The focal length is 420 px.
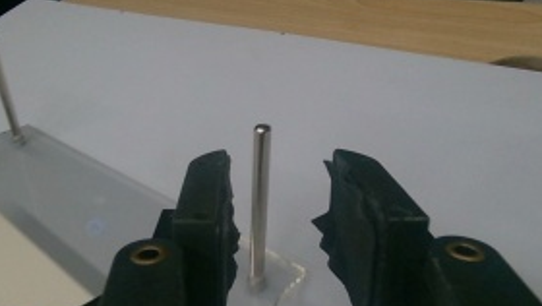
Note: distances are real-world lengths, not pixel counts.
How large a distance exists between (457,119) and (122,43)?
0.922 feet

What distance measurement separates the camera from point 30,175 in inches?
10.36

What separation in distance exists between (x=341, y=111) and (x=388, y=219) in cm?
17.3

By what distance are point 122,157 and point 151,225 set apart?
0.063 meters

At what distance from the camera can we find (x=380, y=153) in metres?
0.213

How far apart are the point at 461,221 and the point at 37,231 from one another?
0.214 m

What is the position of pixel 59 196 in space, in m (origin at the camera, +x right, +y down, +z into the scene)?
(-0.126, 0.026, 0.242)

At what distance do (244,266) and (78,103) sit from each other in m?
0.206

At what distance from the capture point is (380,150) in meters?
0.215

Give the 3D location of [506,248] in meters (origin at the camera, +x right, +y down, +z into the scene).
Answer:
(0.090, 0.037, 0.167)

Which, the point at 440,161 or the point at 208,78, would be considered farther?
the point at 208,78

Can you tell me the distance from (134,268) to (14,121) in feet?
0.902

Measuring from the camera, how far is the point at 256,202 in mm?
155

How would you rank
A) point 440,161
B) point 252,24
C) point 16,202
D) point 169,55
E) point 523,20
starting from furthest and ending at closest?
point 252,24, point 169,55, point 523,20, point 16,202, point 440,161

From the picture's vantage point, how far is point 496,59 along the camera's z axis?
0.273 m

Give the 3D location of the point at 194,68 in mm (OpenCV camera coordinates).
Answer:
(-57, -62, 308)

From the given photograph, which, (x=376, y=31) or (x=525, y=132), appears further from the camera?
(x=376, y=31)

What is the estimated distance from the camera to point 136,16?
1.308 ft

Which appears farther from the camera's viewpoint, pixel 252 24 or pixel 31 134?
pixel 252 24

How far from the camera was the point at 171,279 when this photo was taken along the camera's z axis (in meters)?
0.062

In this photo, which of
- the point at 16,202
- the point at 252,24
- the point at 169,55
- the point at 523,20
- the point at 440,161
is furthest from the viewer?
the point at 252,24

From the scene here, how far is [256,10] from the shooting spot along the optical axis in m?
0.392

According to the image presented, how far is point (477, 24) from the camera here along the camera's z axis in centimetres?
30.3
